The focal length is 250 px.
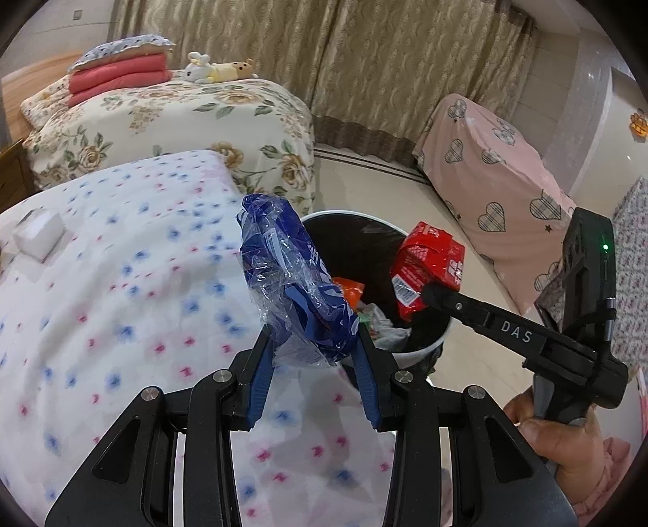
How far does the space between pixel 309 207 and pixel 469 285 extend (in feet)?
2.84

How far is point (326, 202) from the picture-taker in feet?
3.96

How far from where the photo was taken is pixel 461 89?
1.38 m

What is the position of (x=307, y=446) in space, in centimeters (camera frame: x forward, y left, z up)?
(11.3, 0.2, -9.9)

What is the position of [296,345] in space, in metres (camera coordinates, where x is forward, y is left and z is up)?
(0.097, 0.006, -0.032)

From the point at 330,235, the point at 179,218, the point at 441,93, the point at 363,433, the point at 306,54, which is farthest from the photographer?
the point at 441,93

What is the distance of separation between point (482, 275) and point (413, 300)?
127.2 centimetres

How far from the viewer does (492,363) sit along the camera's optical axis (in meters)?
0.78

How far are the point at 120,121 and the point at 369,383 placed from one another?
3.467 ft

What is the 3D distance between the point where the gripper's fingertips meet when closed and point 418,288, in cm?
10.4

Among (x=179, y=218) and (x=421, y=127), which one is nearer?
(x=179, y=218)

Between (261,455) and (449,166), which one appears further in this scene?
(449,166)

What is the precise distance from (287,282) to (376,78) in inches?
78.76

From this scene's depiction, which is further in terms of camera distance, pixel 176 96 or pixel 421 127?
pixel 421 127

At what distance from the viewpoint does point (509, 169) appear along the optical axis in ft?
3.20

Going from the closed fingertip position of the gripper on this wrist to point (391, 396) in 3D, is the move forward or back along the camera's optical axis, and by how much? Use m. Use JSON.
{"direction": "back", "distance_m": 0.061}

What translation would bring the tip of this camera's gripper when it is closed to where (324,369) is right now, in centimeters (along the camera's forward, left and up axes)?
(2.0, -0.8, -3.1)

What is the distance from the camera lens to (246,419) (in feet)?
0.20

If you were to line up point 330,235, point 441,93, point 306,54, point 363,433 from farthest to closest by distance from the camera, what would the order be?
point 441,93 → point 306,54 → point 330,235 → point 363,433

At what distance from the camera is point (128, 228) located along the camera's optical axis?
192 mm

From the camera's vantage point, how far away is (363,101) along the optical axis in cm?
158.1

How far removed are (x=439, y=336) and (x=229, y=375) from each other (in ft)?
0.66

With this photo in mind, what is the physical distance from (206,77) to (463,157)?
1572 millimetres

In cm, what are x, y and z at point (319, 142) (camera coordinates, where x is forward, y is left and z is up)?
(181.6, -6.0, 98.3)

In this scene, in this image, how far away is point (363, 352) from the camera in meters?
0.09

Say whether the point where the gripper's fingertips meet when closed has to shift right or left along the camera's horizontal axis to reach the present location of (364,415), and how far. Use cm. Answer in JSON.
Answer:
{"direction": "right", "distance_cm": 3.3}

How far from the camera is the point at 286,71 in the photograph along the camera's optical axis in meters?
1.38
